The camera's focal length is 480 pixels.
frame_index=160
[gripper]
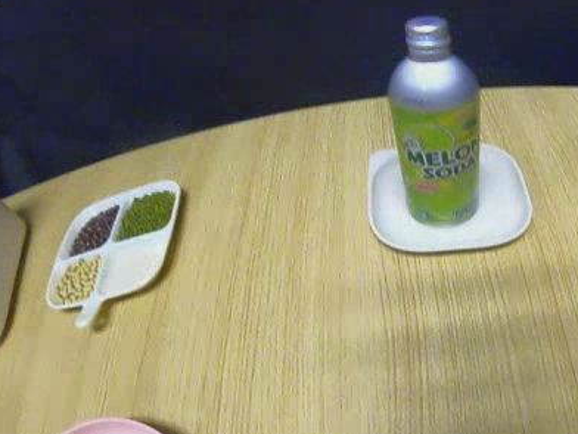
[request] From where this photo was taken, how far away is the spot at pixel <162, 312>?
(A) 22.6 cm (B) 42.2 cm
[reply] (B) 42.2 cm
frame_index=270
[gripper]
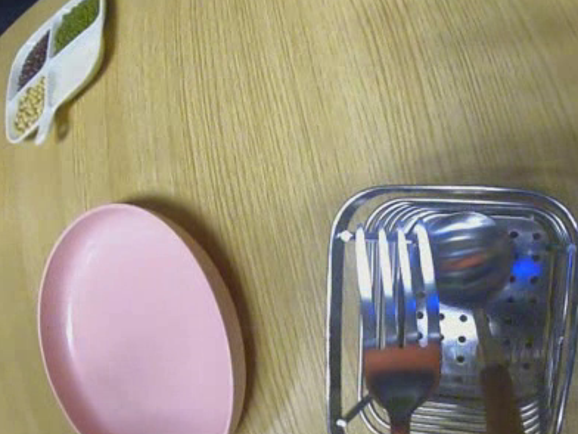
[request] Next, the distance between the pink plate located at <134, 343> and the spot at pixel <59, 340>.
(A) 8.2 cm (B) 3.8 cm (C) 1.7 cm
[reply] (A) 8.2 cm
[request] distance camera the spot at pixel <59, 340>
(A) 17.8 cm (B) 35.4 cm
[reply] (B) 35.4 cm
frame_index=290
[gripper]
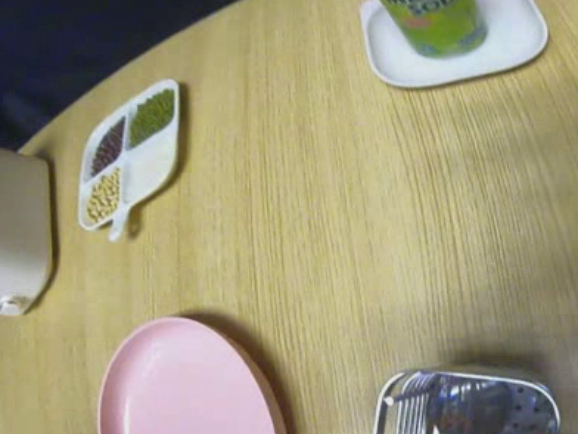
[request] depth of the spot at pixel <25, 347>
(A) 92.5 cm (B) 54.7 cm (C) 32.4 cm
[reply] (B) 54.7 cm
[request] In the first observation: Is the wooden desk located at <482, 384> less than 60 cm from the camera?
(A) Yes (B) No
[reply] (A) Yes
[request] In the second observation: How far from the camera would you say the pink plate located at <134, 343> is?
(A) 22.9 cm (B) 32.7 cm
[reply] (B) 32.7 cm
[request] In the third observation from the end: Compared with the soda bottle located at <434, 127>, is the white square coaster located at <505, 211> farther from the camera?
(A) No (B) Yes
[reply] (B) Yes
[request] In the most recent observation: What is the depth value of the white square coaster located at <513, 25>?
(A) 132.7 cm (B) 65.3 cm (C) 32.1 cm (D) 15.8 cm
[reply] (C) 32.1 cm
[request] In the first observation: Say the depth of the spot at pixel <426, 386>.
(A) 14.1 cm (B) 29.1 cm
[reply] (B) 29.1 cm
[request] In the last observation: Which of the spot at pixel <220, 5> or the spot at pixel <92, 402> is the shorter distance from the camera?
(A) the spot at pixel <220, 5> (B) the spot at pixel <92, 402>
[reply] (B) the spot at pixel <92, 402>
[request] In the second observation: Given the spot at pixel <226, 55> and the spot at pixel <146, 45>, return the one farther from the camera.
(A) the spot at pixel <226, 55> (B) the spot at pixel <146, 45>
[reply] (B) the spot at pixel <146, 45>
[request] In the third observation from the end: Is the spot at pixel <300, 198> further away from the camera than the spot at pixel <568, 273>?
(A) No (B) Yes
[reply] (B) Yes
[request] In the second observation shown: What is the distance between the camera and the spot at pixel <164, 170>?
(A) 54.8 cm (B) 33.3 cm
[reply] (B) 33.3 cm
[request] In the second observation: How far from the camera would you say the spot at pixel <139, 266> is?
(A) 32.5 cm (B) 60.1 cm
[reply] (A) 32.5 cm
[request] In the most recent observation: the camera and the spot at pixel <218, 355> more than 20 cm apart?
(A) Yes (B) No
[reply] (A) Yes
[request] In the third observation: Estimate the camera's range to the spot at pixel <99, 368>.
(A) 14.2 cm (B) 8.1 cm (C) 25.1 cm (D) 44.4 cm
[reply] (D) 44.4 cm
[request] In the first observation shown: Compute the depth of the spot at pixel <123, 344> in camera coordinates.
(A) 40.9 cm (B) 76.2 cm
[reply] (A) 40.9 cm
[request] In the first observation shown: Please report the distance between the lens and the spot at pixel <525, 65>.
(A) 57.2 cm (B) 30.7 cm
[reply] (A) 57.2 cm
